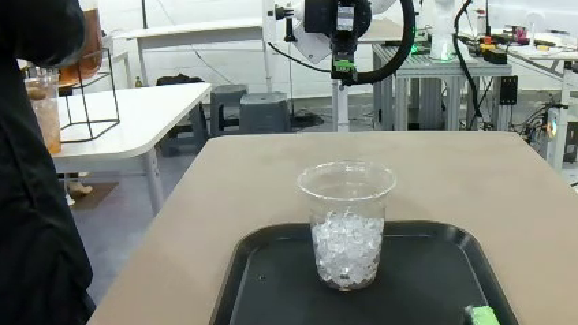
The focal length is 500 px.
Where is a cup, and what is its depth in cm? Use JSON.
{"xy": [335, 202], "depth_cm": 41.9}
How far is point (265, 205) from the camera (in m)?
0.659
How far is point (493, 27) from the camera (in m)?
2.579
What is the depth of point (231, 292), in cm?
46.7
